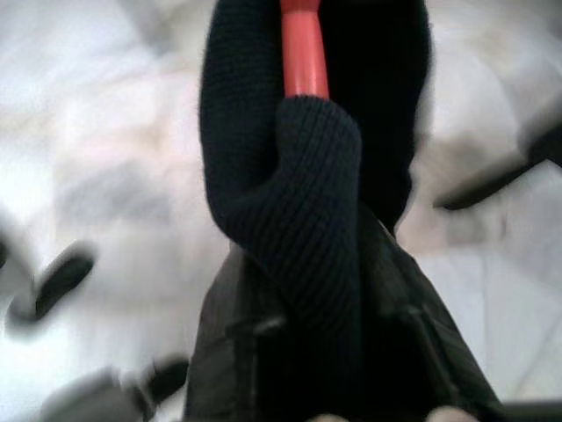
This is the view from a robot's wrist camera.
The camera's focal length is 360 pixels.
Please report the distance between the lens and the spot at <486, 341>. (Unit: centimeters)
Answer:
82.6 centimeters.
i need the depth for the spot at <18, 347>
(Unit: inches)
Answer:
27.2 inches.
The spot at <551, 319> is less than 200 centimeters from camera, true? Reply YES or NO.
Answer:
YES.
